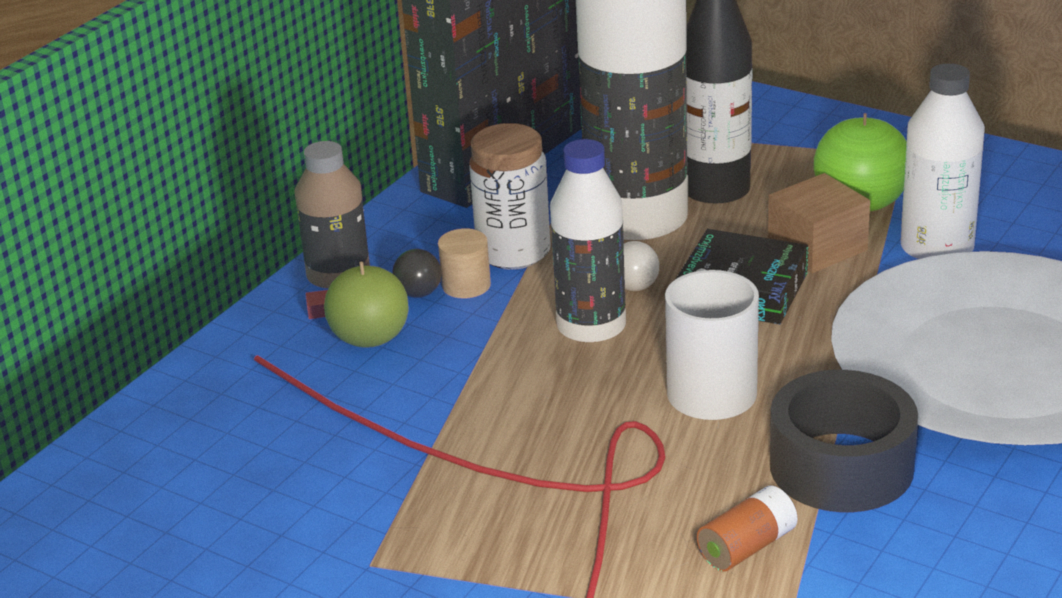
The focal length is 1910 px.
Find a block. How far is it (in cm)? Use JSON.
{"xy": [821, 220], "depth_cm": 152.5}
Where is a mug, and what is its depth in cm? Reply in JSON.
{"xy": [711, 347], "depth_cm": 135.6}
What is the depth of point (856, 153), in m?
1.58
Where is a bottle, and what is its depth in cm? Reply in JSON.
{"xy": [330, 215], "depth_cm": 153.1}
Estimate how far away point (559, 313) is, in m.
1.49
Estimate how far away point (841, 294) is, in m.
1.52
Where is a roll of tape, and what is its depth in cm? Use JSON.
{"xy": [843, 466], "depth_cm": 127.4}
